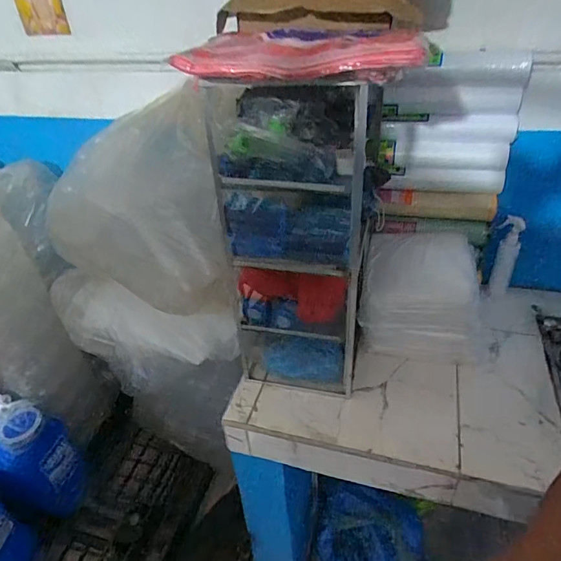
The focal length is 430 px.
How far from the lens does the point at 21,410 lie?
4.330 ft

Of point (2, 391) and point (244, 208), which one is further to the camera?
point (2, 391)

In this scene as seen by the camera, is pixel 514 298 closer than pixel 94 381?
Yes

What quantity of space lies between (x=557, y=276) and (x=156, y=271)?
1.026 m

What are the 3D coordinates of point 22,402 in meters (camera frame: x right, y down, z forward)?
(-0.832, 0.393, 1.382)

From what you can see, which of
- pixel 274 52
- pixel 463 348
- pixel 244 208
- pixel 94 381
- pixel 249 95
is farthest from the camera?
pixel 94 381

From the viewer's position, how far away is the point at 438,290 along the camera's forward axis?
1.190m

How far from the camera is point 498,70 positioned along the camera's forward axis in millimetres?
1003

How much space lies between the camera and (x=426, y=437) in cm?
83.1

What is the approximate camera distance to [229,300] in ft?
2.882

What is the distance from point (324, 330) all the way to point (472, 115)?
67.2 cm

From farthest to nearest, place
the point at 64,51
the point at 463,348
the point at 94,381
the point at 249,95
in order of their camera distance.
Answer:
the point at 94,381 > the point at 64,51 > the point at 463,348 > the point at 249,95

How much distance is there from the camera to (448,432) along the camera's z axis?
838 millimetres

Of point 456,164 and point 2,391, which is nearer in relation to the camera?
point 456,164

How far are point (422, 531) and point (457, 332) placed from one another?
61.5cm

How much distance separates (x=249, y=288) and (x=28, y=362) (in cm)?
98.1

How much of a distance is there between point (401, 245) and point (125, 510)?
4.535 ft

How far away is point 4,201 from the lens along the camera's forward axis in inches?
48.13

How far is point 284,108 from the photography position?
711mm

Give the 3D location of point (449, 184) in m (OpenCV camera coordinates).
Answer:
(0.444, -0.252, 1.125)

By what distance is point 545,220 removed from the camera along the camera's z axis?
1090 mm

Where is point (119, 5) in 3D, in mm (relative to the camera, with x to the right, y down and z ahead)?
(-406, -692, 1079)

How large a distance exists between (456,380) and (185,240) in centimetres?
64.7
